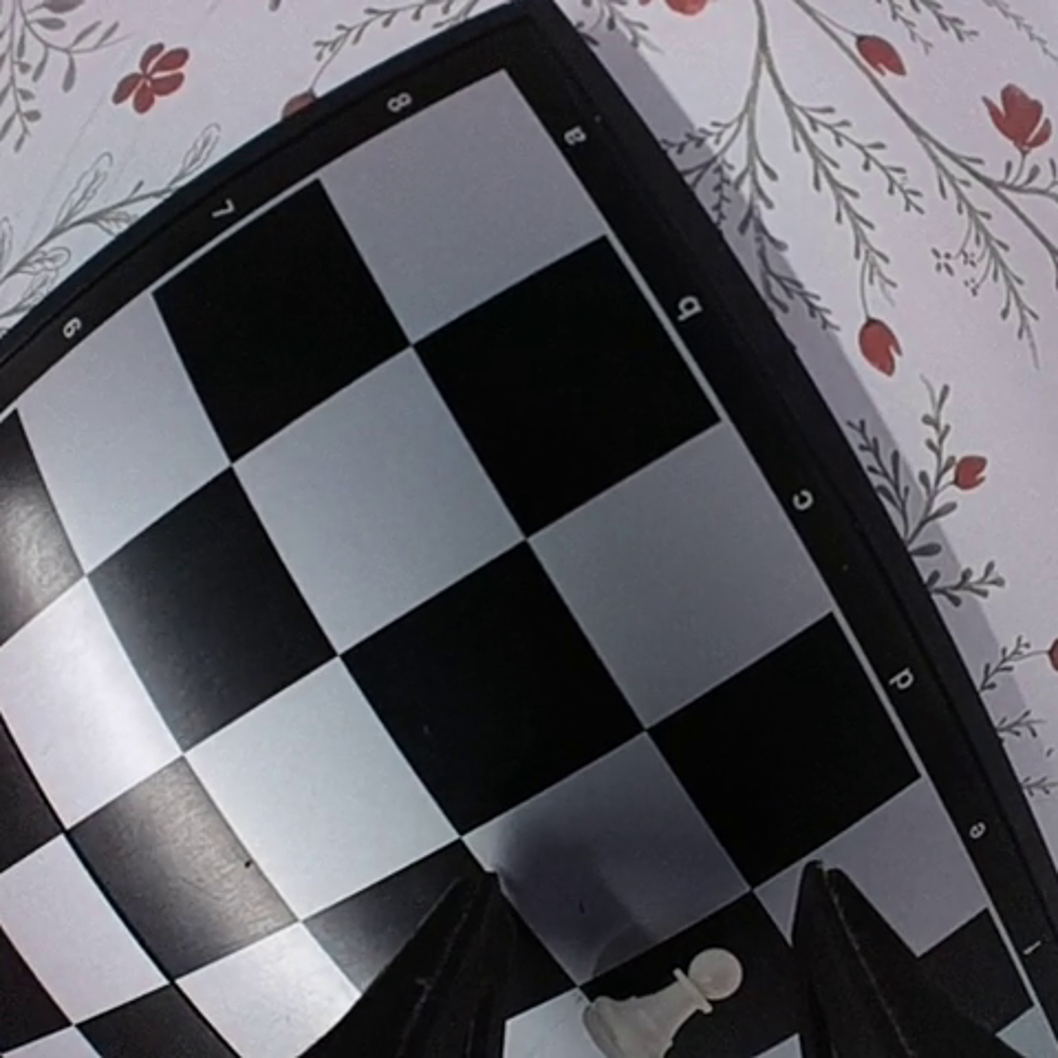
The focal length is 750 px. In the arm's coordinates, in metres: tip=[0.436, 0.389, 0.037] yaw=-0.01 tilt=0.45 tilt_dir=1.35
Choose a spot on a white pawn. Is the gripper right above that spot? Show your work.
White pawn: at (642, 1026)
Spot straight below the gripper: (641, 877)
Gap right in the image ≈ -0.001 m
Gap up in the image ≈ -0.026 m
Image right, in the arm's axes = (cos(yaw), sin(yaw)) = (cos(-0.01), sin(-0.01)) = (1.000, -0.010)
Image up, in the arm's axes = (-sin(yaw), cos(yaw)) = (0.010, 1.000)
Move = gap right · image right + gap up · image up = -0.001 · (1.000, -0.010) + (-0.026) · (0.010, 1.000) = (-0.001, -0.026) m
Goal = tip + move = (0.436, 0.389) + (-0.001, -0.026) = (0.435, 0.363) m
Length of the move = √((-0.001)² + (-0.026)²) = 0.026 m
Lined up (within 0.02 m)? 0.026 ≥ 0.02, so no
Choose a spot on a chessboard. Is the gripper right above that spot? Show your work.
Chessboard: at (397, 541)
Spot straight below the gripper: (641, 877)
Gap right in the image ≈ -0.033 m
Gap up in the image ≈ 0.051 m
Image right, in the arm's axes = (cos(yaw), sin(yaw)) = (cos(-0.01), sin(-0.01)) = (1.000, -0.010)
Image up, in the arm's axes = (-sin(yaw), cos(yaw)) = (0.010, 1.000)
Move = gap right · image right + gap up · image up = -0.033 · (1.000, -0.010) + 0.051 · (0.010, 1.000) = (-0.032, 0.051) m
Goal = tip + move = (0.436, 0.389) + (-0.032, 0.051) = (0.404, 0.440) m
Length of the move = √((-0.032)² + 0.051²) = 0.060 m
Lined up (within 0.02 m)? 0.060 ≥ 0.02, so no
